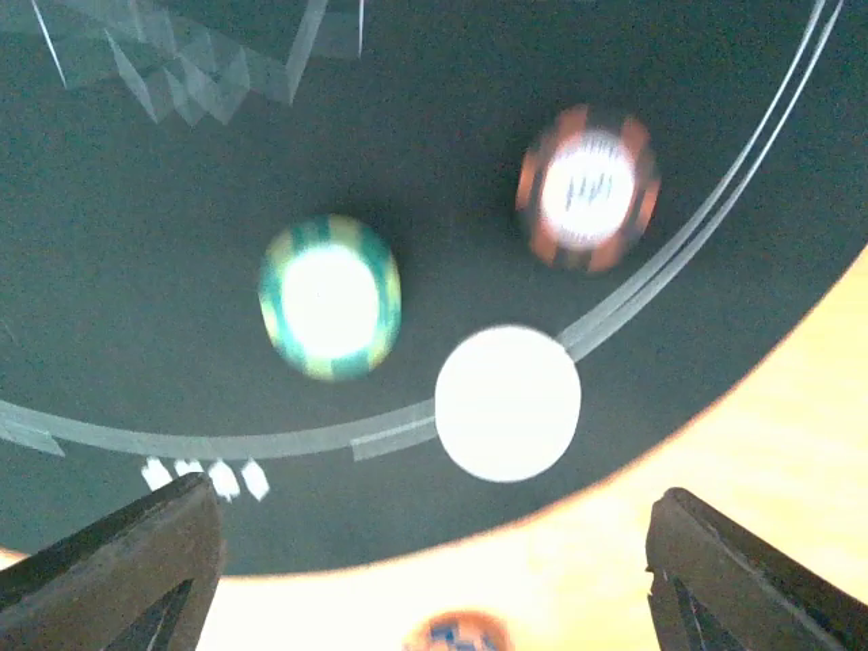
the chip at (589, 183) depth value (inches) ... 6.1
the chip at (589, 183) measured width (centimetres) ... 4.0
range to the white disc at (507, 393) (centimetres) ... 17.4
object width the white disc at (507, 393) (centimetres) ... 4.8
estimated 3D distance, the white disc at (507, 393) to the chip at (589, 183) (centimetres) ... 7.0
